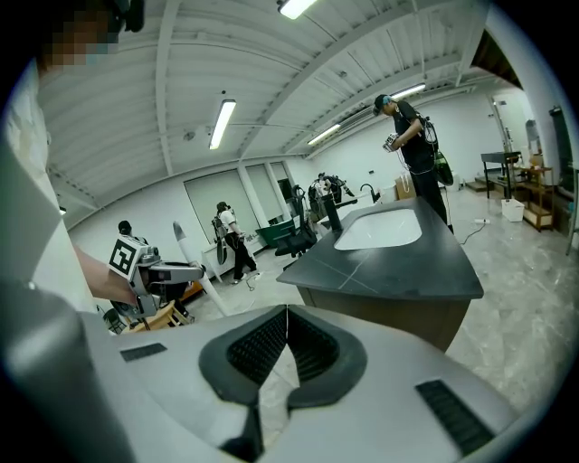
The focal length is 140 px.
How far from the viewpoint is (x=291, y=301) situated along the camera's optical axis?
1.404 meters

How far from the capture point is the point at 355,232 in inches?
22.92

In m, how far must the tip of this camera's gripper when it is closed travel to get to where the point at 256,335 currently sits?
0.041

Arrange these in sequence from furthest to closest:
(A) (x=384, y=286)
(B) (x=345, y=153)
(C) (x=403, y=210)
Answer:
(B) (x=345, y=153) > (C) (x=403, y=210) > (A) (x=384, y=286)

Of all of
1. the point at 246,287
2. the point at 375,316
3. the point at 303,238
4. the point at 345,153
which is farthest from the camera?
the point at 345,153

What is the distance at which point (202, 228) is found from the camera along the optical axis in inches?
117.85

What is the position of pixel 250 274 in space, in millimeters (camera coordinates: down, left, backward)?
(738, 769, -2534)

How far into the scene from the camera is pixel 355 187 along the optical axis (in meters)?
4.485

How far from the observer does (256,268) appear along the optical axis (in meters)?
2.716

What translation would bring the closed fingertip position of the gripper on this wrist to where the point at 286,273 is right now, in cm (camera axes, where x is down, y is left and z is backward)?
(6.7, 0.5, -32.3)

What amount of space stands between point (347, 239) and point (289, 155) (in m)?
4.952

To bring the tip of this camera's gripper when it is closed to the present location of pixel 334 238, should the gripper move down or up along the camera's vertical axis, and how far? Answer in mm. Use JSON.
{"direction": "up", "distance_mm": 45}

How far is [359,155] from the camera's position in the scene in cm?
390.1

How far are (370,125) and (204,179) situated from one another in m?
5.109

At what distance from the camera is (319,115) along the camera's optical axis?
9.348 feet

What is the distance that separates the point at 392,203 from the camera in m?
0.735

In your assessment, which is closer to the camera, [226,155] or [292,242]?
[292,242]

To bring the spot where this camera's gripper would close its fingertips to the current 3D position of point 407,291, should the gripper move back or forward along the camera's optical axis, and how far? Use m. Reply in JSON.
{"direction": "forward", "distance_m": 0.072}

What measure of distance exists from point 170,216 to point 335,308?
361.8cm

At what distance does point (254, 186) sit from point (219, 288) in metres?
2.997

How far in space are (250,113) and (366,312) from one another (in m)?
3.237

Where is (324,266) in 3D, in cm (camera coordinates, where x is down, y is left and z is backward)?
(8.6, -9.9, -38.1)

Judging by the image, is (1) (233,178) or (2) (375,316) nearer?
(2) (375,316)

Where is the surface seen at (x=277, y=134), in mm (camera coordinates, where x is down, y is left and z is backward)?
(-2728, 339, -3150)

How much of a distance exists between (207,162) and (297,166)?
3.037 metres

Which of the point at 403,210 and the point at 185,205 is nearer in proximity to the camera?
the point at 403,210

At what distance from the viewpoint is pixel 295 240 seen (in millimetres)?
1756
